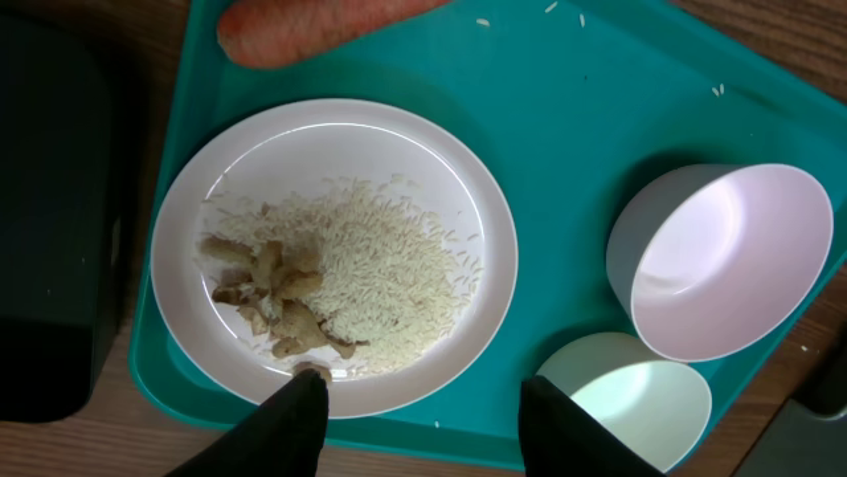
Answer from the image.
**Question:** Could you check whether the orange carrot near [274, 32] is right or left of the gripper in this image?
**Answer:** left

**Question:** If the orange carrot near [274, 32] were slid to the plate near [319, 143], which way would it move in the image, down or up?
**Answer:** down

**Question:** In this frame, does nudging the plate near [319, 143] right put more distance between it and the gripper? Write 1 for yes and 0 for no.
**Answer:** 0

**Question:** Does forward motion of 200 mm put the gripper's fingertips on the near side of the point level with the orange carrot near [274, 32]? Write 1 for yes and 0 for no.
**Answer:** 0

